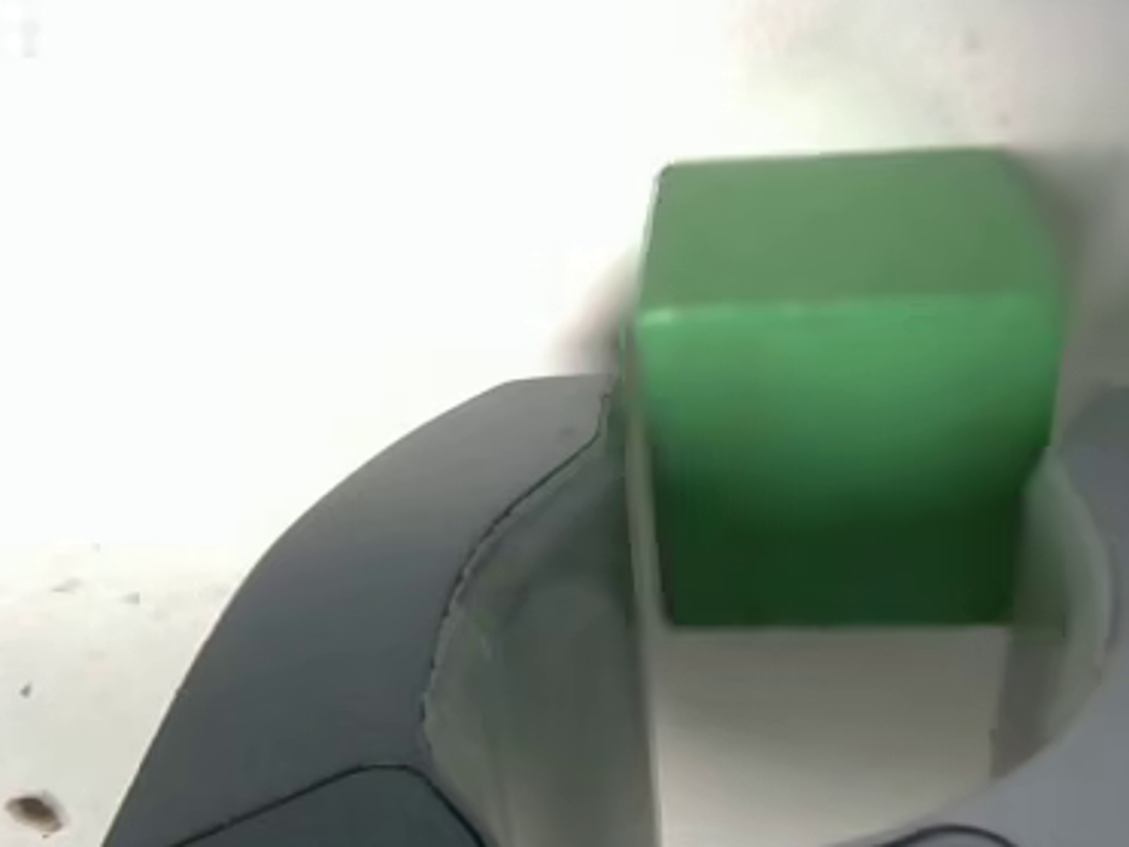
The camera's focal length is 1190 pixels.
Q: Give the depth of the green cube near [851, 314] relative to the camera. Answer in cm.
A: Depth: 10 centimetres.
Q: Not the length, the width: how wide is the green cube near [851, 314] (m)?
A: Close to 0.04 metres.
